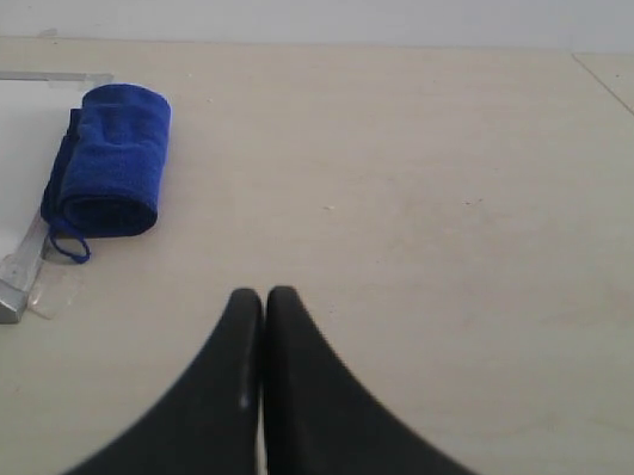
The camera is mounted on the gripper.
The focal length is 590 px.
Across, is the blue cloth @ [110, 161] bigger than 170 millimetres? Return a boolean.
False
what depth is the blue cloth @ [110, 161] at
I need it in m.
Maybe 0.402 metres.
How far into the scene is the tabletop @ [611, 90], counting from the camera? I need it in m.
Around 0.605 metres.
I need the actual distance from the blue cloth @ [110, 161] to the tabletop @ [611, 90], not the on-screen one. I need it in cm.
Best guess: 50.6 centimetres.
